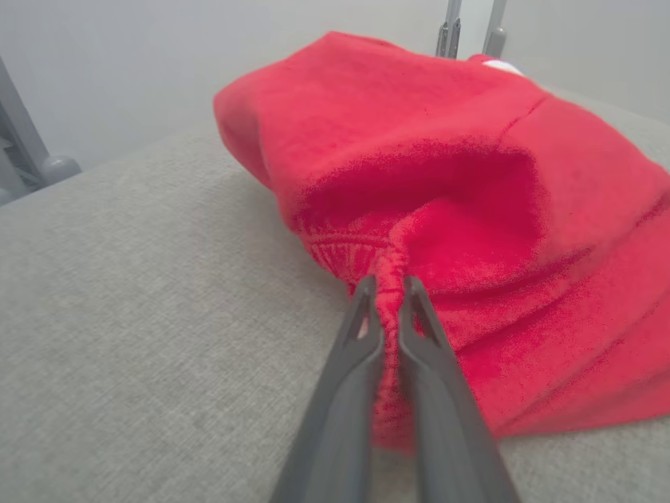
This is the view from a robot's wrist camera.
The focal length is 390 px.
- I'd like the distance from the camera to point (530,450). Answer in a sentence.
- From the viewpoint of this photo, point (530,450) is 125 mm away.
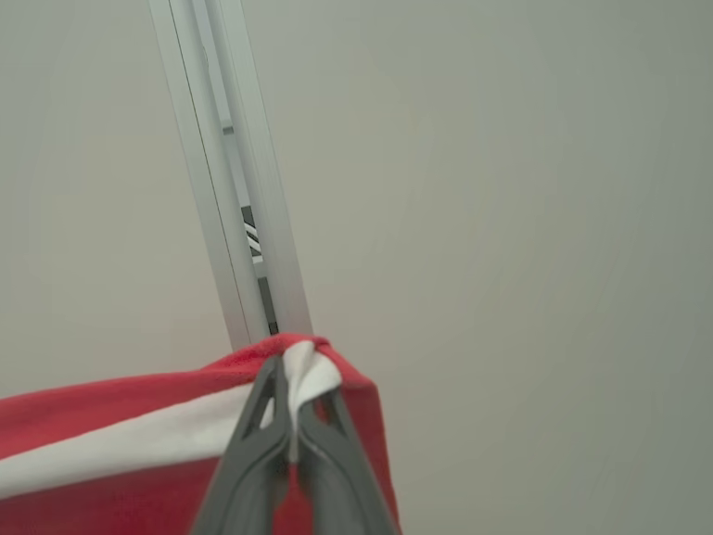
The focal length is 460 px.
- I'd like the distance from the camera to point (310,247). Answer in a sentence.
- From the viewpoint of this photo, point (310,247) is 420 mm away.
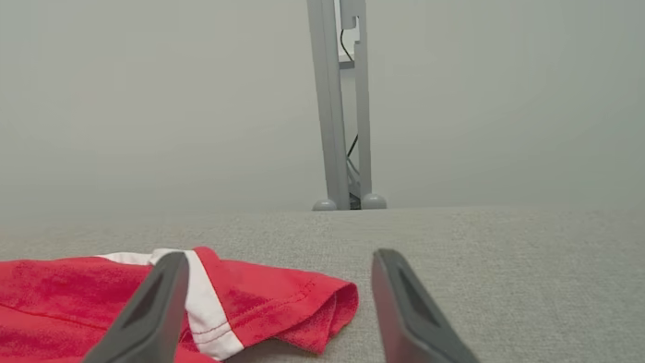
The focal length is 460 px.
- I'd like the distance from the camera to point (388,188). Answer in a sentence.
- From the viewpoint of this photo, point (388,188) is 728 mm away.
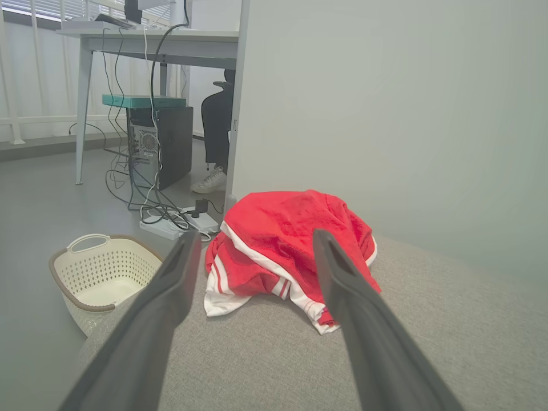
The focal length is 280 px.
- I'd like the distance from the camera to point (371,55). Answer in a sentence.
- From the viewpoint of this photo, point (371,55) is 729 mm away.
